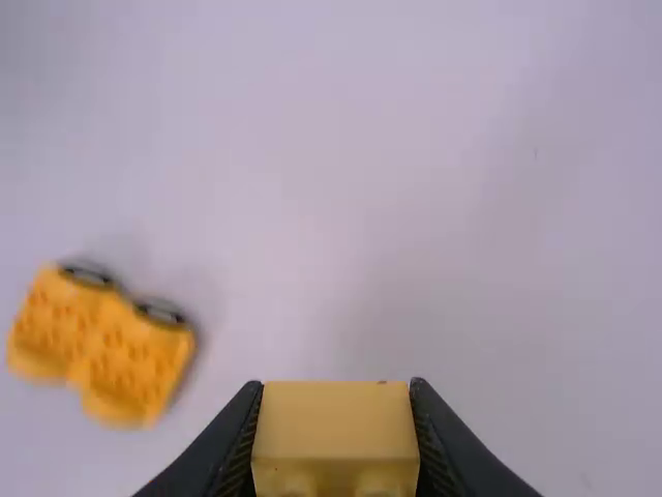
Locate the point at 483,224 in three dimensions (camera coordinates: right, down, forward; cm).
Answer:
(8.2, -1.6, 21.8)

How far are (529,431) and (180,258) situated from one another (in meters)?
0.211

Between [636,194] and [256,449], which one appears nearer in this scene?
[256,449]

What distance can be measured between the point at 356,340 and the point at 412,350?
0.100ft

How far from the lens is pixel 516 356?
0.703ft

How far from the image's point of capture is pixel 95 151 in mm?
236

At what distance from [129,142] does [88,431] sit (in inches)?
6.60

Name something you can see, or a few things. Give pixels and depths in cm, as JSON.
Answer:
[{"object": "yellow block", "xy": [335, 425], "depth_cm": 8.4}]

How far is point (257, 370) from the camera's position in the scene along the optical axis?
0.224 metres

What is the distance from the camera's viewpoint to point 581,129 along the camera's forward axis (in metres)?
0.217

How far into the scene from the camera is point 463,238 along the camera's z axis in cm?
21.9

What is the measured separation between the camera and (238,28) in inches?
9.16

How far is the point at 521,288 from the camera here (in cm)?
21.6

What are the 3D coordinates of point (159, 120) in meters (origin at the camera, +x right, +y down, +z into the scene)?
(-0.100, -0.077, 0.234)

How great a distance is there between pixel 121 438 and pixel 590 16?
35.0 centimetres

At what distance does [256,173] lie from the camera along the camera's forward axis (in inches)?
8.99

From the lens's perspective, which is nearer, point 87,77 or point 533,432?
point 533,432
